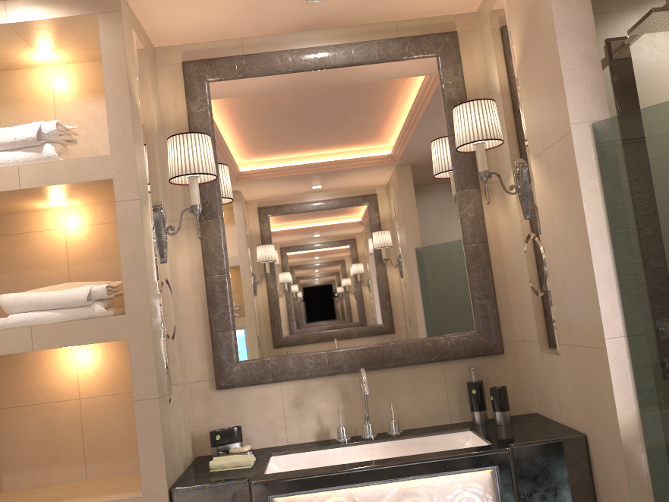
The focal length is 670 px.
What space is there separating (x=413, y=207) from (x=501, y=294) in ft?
1.61

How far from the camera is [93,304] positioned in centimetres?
219

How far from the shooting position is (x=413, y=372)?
2641mm

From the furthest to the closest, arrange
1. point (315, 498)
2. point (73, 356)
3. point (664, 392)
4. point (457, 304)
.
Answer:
point (664, 392), point (457, 304), point (73, 356), point (315, 498)

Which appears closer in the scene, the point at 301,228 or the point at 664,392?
the point at 301,228

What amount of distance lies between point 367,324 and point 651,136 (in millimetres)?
3193

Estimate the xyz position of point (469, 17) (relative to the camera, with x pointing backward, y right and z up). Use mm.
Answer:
(-2791, 559, 965)

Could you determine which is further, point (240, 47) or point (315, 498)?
point (240, 47)

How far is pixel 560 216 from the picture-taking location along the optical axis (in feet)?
7.05

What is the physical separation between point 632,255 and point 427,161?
2194 mm

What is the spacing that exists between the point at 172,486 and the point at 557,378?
134cm

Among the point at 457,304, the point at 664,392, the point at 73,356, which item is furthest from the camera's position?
the point at 664,392

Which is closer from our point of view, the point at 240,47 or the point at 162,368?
the point at 162,368

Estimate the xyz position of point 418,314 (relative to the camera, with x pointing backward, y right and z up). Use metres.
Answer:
(-2.65, 0.33, -0.25)

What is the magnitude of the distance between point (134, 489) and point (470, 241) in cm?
152

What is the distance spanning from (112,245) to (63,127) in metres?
0.48

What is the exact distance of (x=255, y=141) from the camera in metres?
2.70

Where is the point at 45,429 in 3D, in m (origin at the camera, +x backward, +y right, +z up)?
(-2.46, -1.06, -0.65)

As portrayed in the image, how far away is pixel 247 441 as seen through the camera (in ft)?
8.52

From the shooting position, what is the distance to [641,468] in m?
1.90

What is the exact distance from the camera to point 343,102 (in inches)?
107

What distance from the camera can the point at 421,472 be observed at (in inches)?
81.6

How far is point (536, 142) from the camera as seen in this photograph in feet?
7.50
